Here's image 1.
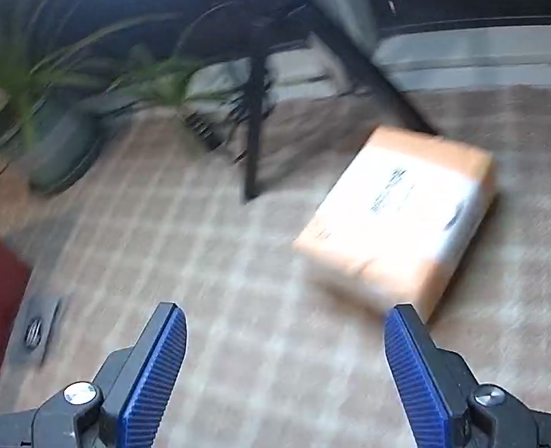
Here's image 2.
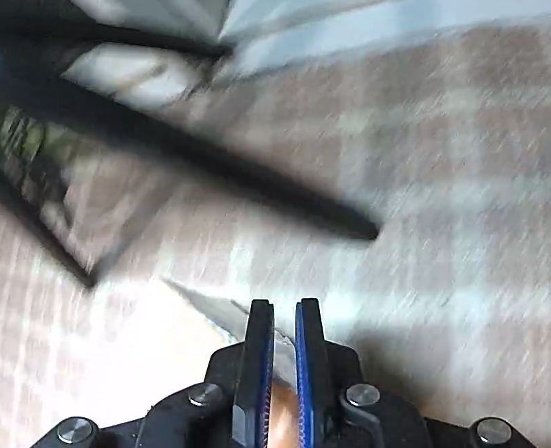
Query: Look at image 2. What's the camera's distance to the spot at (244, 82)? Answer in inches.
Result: 8.9 inches
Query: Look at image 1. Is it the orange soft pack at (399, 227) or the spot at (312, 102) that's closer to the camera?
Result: the orange soft pack at (399, 227)
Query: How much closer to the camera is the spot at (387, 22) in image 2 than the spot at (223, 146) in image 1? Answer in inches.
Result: 9.1 inches
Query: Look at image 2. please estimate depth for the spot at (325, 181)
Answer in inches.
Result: 7.0 inches
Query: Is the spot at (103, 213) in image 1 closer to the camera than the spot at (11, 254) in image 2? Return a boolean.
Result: false
